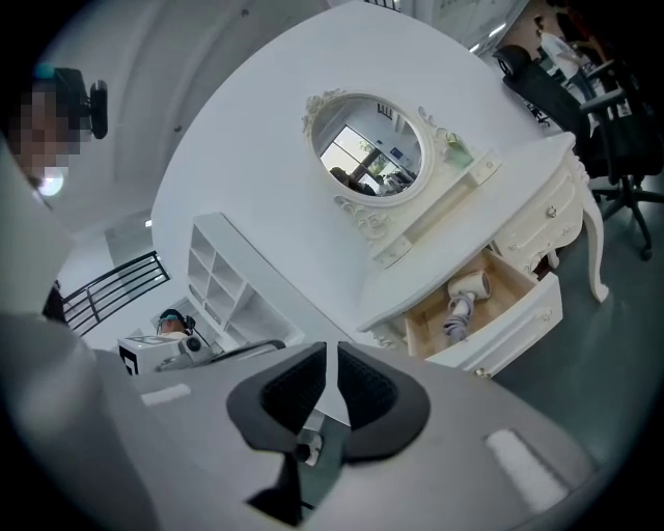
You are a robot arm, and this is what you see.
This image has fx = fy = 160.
Question: At what distance from the camera does the hair dryer appear? Measure in cm.
Answer: approximately 29.4 cm

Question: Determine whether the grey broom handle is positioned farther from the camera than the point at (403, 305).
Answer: grey broom handle not visible

